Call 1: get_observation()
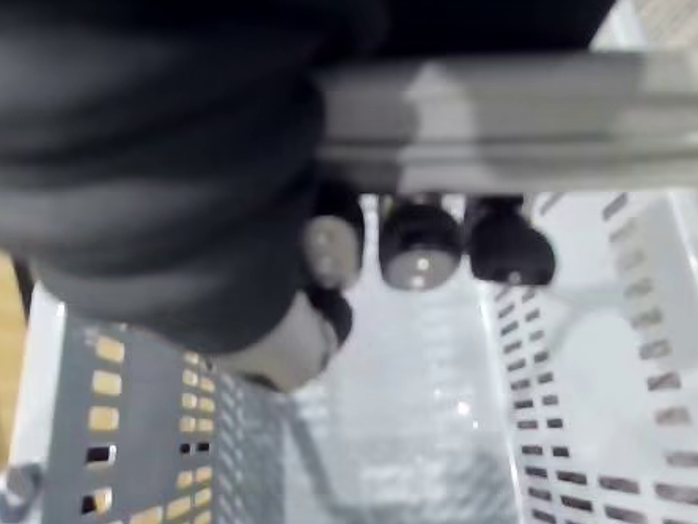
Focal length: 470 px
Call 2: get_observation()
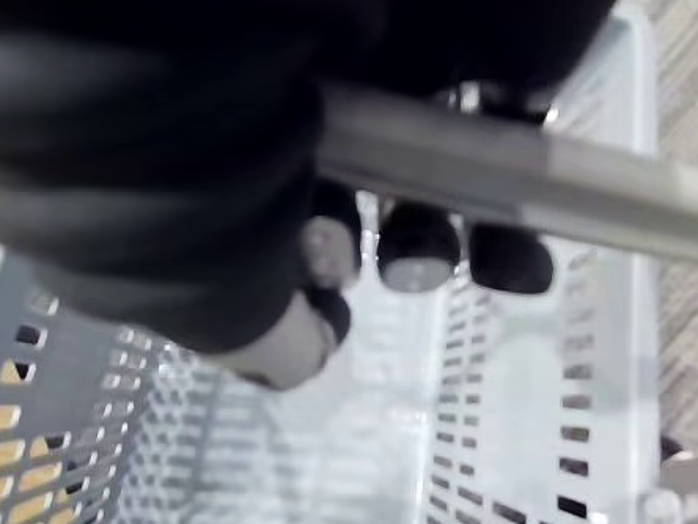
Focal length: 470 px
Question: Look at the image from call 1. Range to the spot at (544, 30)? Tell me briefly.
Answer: Somewhere near 6.8 cm.

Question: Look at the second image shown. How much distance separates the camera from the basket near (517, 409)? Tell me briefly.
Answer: The camera is 24.6 cm from the basket near (517, 409).

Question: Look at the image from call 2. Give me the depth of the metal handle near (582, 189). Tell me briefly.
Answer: Maybe 7.5 cm.

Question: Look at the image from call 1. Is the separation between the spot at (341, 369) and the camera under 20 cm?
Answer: nope

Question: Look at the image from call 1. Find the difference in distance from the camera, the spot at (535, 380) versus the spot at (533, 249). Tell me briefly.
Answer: About 20.8 cm.

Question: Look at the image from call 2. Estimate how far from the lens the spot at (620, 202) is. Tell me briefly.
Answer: Its depth is about 7.7 cm.

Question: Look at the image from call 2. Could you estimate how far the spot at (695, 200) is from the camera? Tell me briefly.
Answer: Roughly 7.9 cm from the viewpoint.

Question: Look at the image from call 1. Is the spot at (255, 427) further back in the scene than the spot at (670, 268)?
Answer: yep

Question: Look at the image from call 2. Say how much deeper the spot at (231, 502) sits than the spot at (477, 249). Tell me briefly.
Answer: My estimate is 20.6 cm.

